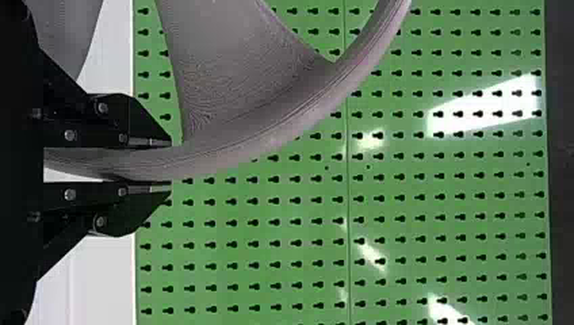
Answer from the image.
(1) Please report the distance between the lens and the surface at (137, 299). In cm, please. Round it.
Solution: 67 cm
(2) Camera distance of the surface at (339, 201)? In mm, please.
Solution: 702 mm
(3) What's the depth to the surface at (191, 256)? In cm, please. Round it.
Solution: 68 cm
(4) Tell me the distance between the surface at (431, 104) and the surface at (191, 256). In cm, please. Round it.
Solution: 67 cm
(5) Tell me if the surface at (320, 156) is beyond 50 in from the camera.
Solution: nope
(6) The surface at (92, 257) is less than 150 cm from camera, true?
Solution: yep
